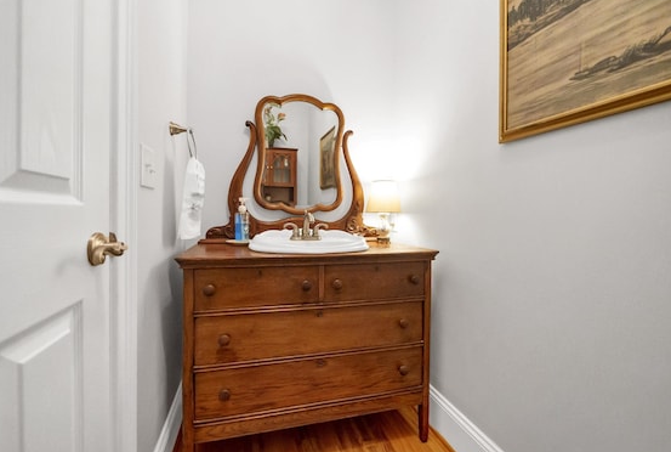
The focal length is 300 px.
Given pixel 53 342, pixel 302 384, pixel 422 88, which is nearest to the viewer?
pixel 53 342

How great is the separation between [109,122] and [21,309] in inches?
19.0

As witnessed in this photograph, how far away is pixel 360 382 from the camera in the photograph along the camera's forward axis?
133cm

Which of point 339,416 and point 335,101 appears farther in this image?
point 335,101

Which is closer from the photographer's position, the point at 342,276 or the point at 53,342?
the point at 53,342

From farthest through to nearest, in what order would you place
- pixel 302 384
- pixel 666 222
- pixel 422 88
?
pixel 422 88
pixel 302 384
pixel 666 222

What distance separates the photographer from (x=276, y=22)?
1.75 m

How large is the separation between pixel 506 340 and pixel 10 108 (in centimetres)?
146

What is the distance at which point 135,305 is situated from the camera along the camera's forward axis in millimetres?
846

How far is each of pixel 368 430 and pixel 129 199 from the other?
4.75 feet

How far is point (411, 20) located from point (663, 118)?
1433mm

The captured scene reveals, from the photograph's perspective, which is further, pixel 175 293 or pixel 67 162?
pixel 175 293

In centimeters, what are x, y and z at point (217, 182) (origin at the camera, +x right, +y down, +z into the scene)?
(-68, -25, 170)

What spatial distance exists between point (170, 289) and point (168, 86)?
0.88 meters

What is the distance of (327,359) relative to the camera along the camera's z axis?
128cm

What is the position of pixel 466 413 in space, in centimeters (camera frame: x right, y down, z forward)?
(56, 81, 136)

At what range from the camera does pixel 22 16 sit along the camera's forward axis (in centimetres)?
41

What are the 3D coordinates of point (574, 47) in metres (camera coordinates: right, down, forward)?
(0.70, -0.52, 0.91)

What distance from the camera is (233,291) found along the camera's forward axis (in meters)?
1.14

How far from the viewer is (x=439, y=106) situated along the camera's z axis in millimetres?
1540

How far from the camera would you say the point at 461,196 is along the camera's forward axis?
1399 millimetres

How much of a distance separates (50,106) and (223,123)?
1.29 meters

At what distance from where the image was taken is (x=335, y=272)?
4.18ft
